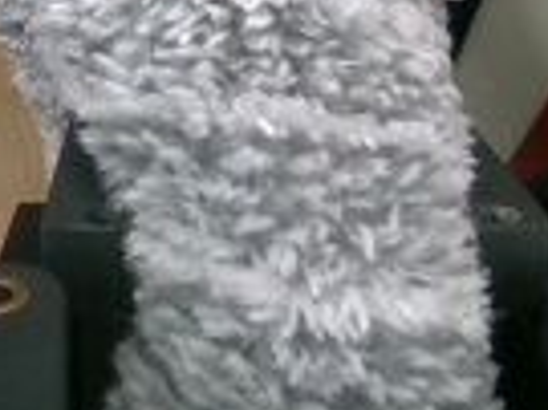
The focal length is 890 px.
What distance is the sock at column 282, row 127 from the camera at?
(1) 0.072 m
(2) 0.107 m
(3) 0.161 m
1

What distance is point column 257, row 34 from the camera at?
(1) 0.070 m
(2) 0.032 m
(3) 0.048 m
1

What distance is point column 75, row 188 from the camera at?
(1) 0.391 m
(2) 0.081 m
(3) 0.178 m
2

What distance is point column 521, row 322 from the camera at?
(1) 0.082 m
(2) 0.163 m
1

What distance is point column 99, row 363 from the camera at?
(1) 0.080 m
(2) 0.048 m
1

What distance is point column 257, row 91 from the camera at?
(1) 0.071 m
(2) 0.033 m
1

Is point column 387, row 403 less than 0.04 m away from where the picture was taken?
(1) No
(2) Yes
1

